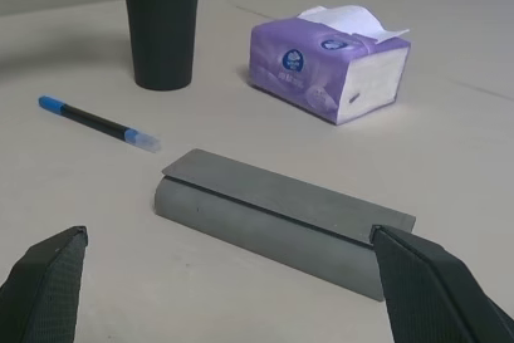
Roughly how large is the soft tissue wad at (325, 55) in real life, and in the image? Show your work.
Actual span ~ 14.8 cm
Endpoints: (262, 25), (397, 89)
Span in pixels = sqrt((397 - 262)**2 + (89 - 25)**2) = 149 px
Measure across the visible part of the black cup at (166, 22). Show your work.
Actual span ~ 6.4 cm
Endpoints: (130, 22), (195, 22)
Span in pixels = 195 - 130 = 65 px
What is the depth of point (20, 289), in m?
0.097
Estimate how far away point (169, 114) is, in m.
0.474
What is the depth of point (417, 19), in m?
0.757
